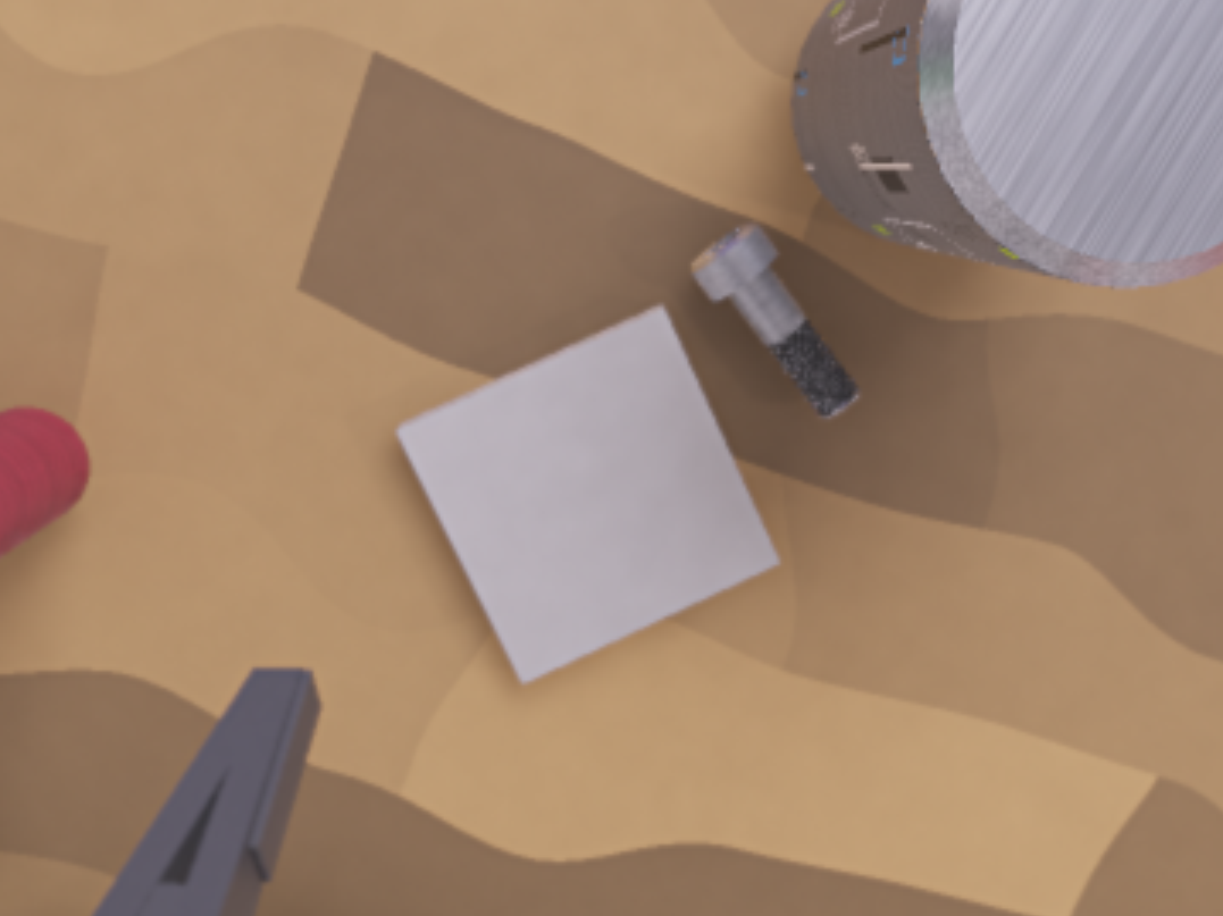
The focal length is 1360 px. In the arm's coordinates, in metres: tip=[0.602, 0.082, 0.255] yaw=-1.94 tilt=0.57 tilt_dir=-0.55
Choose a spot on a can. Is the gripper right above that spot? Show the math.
Can: pixel (1085, 69)
Going straight down, the gripper lands at: (661, 352)
Error right in the image ≈ 0.052 m
Error up in the image ≈ 0.057 m
Image right, in the arm's axes = (cos(yaw), sin(yaw)) = (cos(-1.94), sin(-1.94)) = (-0.361, -0.933)
Image up, in the arm's axes = (-sin(yaw), cos(yaw)) = (0.933, -0.361)
Move = error right * image right + error up * image up = 0.052 * (-0.361, -0.933) + 0.057 * (0.933, -0.361) = (0.034, -0.069) m
Target = tip + move = (0.602, 0.082) + (0.034, -0.069) = (0.636, 0.013) m
Distance to move = sqrt(0.034^2 + (-0.069)^2) = 0.077 m
Lined up (within 0.02 m)? 0.077 >= 0.02, so no
